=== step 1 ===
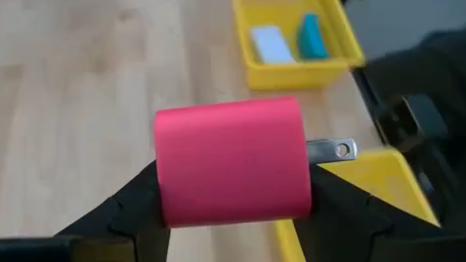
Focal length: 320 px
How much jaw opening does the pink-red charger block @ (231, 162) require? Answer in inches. 1.5
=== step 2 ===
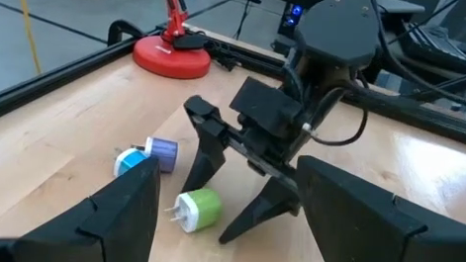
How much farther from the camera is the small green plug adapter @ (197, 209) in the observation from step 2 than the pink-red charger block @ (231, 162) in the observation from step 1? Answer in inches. 8.0
